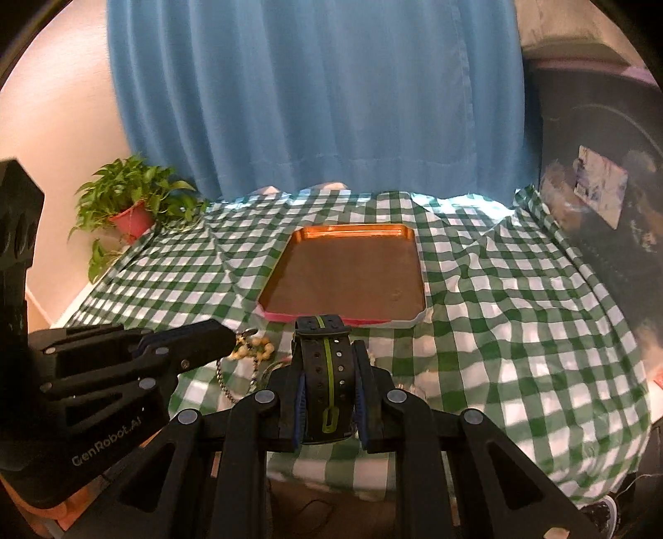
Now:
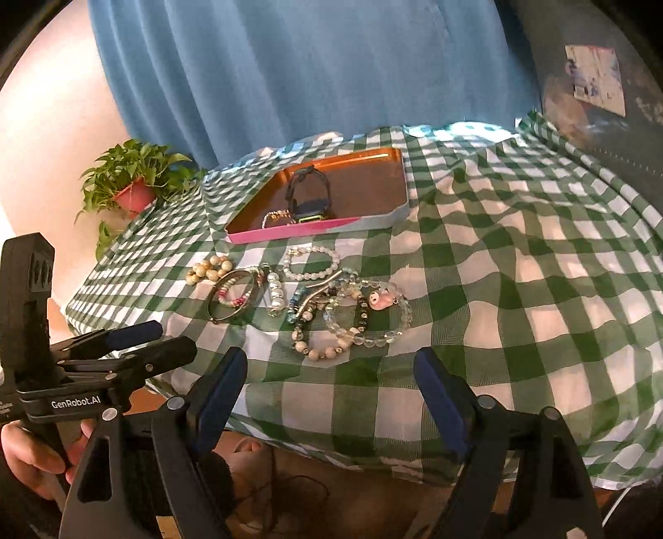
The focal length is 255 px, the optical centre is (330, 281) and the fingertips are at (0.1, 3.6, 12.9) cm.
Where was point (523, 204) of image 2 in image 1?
[512, 311]
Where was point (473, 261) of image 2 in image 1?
[472, 370]
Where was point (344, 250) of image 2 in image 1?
[377, 349]
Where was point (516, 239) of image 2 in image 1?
[503, 349]
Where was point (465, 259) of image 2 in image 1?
[467, 367]
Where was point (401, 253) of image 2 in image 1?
[421, 356]
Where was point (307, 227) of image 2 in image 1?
[342, 321]
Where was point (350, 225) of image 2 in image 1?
[380, 325]
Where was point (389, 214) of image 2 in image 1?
[412, 320]
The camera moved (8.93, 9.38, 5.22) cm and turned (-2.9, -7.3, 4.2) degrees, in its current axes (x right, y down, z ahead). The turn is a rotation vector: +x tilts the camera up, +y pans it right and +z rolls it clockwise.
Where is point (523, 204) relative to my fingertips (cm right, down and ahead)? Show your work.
Same point in image 1: (512, 311)
Lens distortion: too large to triangulate
Estimated depth: about 21.7 cm
Right of the camera: about 21.8 cm
Down from the camera: about -8.7 cm
Offset = (right, down, depth) - fingertips = (21.8, -8.7, 21.7) - (0.1, 3.6, 12.9) = (21.7, -12.3, 8.8) cm
Between the fingers? no
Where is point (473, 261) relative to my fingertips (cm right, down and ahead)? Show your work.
Same point in image 1: (472, 370)
Lens distortion: too large to triangulate
Estimated depth: about 18.0 cm
Right of the camera: about 11.4 cm
Down from the camera: about -1.6 cm
Offset = (right, down, depth) - fingertips = (11.4, -1.6, 18.0) - (0.1, 3.6, 12.9) = (11.3, -5.2, 5.1) cm
Between the fingers? no
